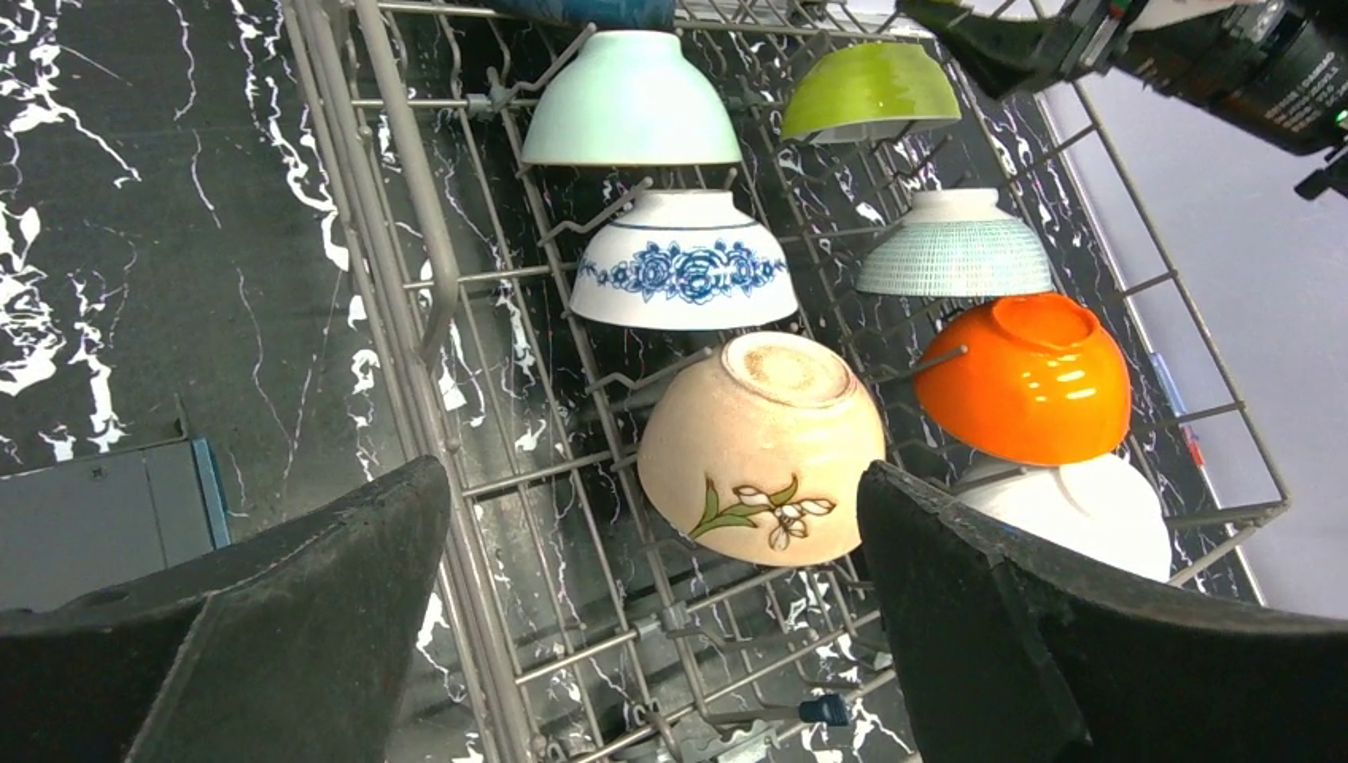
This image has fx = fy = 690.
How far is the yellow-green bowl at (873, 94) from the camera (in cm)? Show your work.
Physical size: about 9.8 cm
Edge pixels: (790, 99), (949, 83)
Size in the image = sqrt((949 - 790)^2 + (99 - 83)^2) = 160 px
Depth = focal length * physical size / size in the image = 690 * 9.8 / 160 = 42.3 cm
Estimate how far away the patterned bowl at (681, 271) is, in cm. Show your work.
Physical size: about 9.8 cm
Edge pixels: (581, 260), (786, 260)
Size in the image = 786 - 581 = 205 px
Depth = focal length * physical size / size in the image = 690 * 9.8 / 205 = 33.0 cm
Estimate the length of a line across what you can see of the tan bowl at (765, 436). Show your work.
Physical size: about 10.4 cm
Edge pixels: (732, 557), (794, 335)
Size in the image = sqrt((794 - 732)^2 + (557 - 335)^2) = 230 px
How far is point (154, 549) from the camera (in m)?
0.251
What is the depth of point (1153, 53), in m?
0.304
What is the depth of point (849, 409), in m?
0.287
